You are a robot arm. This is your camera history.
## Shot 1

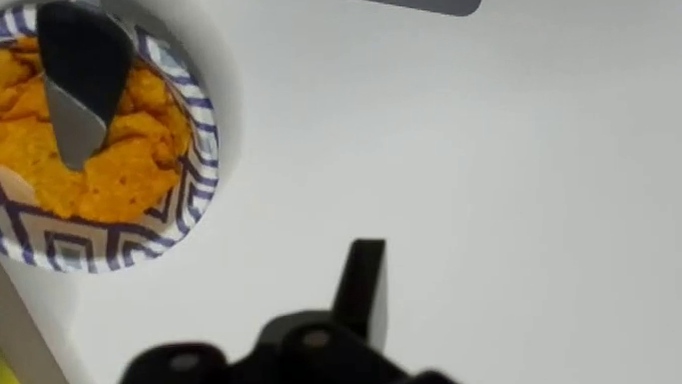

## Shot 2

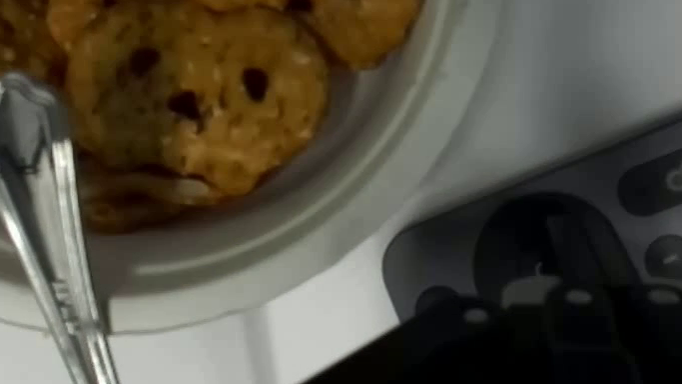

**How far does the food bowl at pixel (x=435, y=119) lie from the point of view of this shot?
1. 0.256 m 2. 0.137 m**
2.

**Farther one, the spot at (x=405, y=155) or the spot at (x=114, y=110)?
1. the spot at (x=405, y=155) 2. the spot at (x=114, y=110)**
2.

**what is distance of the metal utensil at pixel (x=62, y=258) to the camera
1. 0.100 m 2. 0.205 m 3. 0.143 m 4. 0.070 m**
3.

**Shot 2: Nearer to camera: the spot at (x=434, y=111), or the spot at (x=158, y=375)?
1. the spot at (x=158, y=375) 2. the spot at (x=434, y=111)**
2.

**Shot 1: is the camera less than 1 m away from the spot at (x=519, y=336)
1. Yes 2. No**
1.

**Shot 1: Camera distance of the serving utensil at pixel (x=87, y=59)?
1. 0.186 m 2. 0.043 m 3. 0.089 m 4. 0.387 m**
4.

